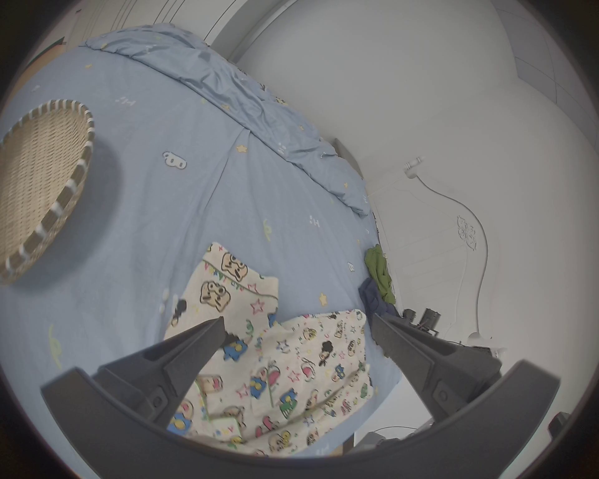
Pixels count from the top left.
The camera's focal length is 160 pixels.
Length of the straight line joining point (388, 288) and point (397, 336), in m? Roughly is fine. 0.71 meters
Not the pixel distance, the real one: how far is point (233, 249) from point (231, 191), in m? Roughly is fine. 0.13 meters
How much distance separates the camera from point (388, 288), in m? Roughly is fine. 0.66 meters
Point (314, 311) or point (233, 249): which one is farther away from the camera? Point (314, 311)
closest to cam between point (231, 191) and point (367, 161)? Point (231, 191)
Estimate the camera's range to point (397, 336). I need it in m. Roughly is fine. 0.07 meters
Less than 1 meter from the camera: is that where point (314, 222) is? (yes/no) Yes
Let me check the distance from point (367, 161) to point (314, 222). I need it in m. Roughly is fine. 1.53 meters
